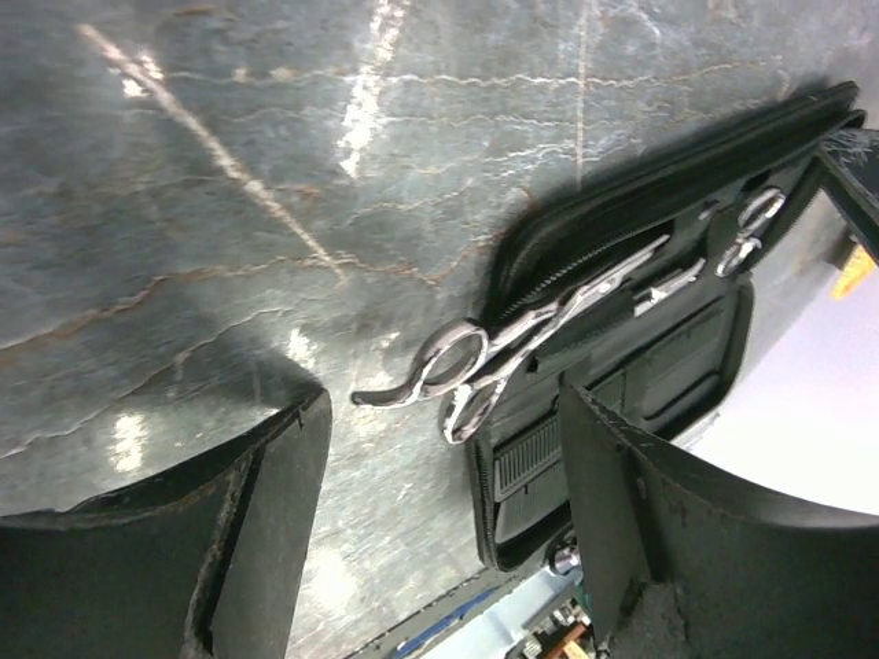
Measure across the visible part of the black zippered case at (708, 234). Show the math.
Real span ~ 22.6 cm
Opposite edges: (467, 444), (852, 109)
Apparent span = sqrt((852 - 467)**2 + (444 - 109)**2) = 510 px
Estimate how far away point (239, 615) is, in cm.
8.6
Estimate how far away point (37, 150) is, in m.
0.073
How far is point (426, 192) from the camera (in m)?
0.125
